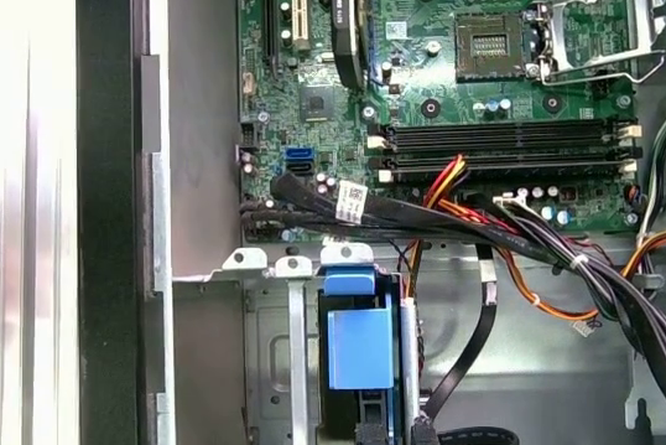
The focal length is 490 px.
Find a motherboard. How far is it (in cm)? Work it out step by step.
Position in the image: (389, 62)
Opposite edges: (239, 91), (633, 91)
Span in the image = 633 - 239 = 394 px
Real span: about 24.3 cm
Distance = focal length * real span / span in the image = 490 * 24.3 / 394 = 30.2 cm
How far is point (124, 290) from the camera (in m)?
0.149
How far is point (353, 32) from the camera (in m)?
0.239
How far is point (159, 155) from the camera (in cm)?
15.7
